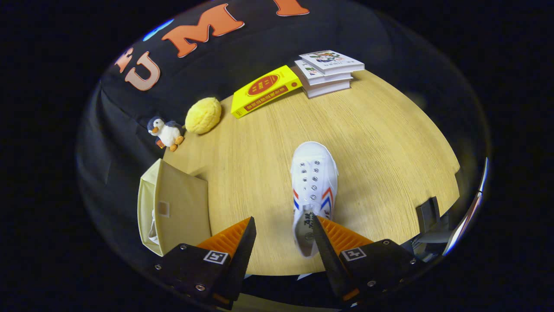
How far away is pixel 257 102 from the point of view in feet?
1.439

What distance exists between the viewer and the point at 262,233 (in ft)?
0.931

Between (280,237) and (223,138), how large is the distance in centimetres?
40.1

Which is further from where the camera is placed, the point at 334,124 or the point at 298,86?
the point at 298,86

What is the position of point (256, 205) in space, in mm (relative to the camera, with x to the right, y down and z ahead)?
(-62, 119, 322)

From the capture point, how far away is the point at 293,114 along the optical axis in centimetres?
39.9

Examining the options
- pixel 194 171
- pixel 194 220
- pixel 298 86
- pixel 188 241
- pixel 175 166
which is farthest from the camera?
pixel 175 166

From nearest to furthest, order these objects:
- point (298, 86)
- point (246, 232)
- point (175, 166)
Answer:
point (246, 232) → point (298, 86) → point (175, 166)

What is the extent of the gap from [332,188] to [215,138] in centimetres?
45.0

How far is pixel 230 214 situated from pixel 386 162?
40.5cm

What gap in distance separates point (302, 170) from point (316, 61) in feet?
1.432

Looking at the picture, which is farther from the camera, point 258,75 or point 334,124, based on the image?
point 258,75

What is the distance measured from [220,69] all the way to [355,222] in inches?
33.25

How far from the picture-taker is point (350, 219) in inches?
9.37

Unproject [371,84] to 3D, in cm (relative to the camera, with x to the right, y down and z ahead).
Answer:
(31.5, -31.1, 35.6)

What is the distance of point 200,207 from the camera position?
318mm

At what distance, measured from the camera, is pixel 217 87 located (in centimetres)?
61.3

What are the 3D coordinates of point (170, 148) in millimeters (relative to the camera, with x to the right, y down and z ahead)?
(-582, -79, 574)

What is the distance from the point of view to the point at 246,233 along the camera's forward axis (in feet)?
0.357

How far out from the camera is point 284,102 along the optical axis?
1.431ft

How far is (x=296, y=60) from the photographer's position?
510mm

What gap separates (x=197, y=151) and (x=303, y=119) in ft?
1.401

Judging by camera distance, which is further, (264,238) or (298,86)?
(298,86)
